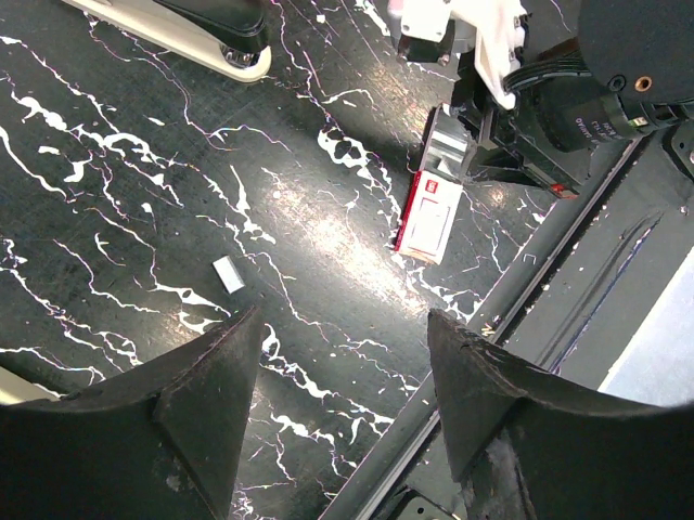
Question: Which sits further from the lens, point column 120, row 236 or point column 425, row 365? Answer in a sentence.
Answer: Comparing how far point column 425, row 365 and point column 120, row 236 are from the camera, the farther is point column 425, row 365.

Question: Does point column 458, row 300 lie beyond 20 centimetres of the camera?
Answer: Yes

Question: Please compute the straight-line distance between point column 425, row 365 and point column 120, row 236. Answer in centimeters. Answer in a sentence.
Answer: Between point column 425, row 365 and point column 120, row 236, the distance is 25.8 centimetres.

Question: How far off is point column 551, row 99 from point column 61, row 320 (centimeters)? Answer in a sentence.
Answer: The distance of point column 61, row 320 from point column 551, row 99 is about 32.7 centimetres.

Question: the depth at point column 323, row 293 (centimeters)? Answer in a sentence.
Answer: From the lens, point column 323, row 293 is about 33.3 centimetres away.

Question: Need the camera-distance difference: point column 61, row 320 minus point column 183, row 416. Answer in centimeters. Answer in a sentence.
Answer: How much farther point column 61, row 320 is than point column 183, row 416 from the camera: 20.1 centimetres.

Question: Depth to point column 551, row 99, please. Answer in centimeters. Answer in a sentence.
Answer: Seen from the camera, point column 551, row 99 lies at a depth of 21.1 centimetres.

